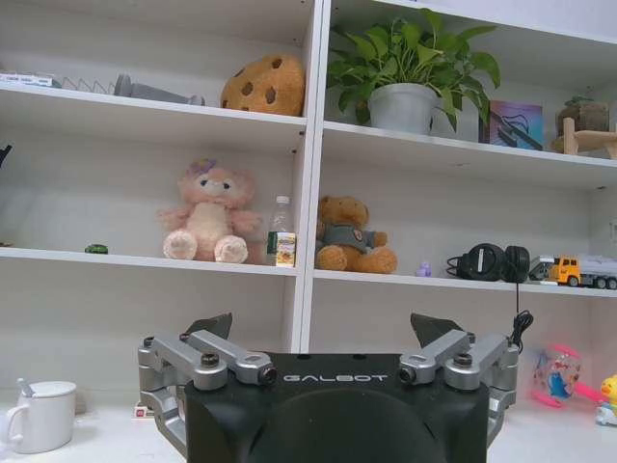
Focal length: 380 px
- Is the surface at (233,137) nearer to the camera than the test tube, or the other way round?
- Not in this picture.
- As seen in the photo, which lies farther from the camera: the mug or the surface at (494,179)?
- The surface at (494,179).
